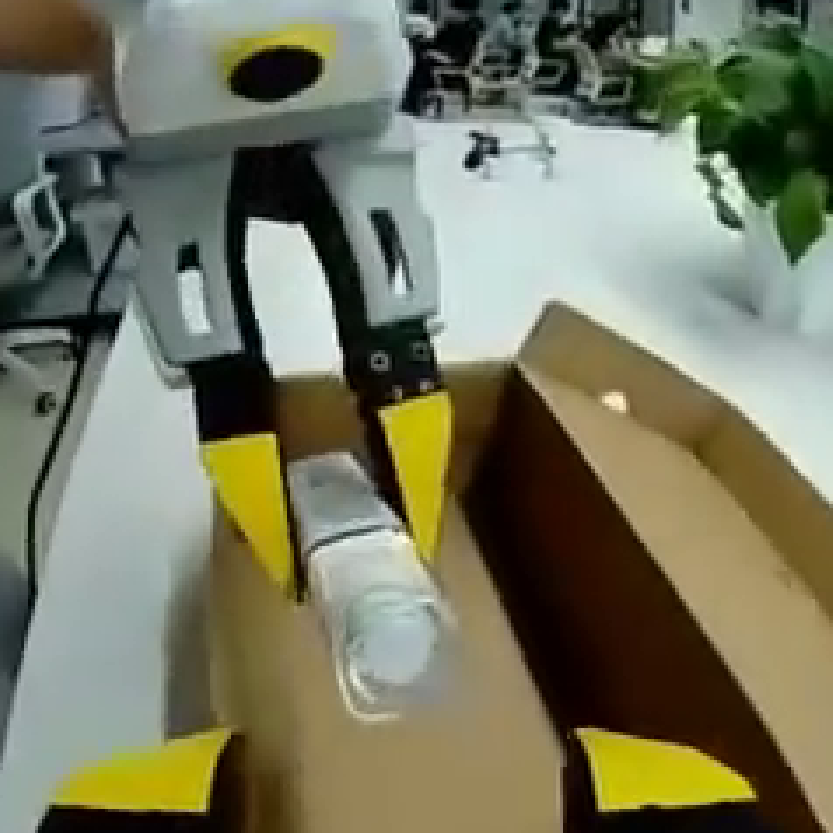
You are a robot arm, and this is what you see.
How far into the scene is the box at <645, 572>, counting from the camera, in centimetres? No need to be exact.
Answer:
Close to 26 centimetres.
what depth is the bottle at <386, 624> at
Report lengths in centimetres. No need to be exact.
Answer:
15 centimetres or so.
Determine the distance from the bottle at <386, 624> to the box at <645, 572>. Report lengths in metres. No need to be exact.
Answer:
Somewhere around 0.14 metres.
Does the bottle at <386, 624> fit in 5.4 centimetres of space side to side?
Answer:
Yes
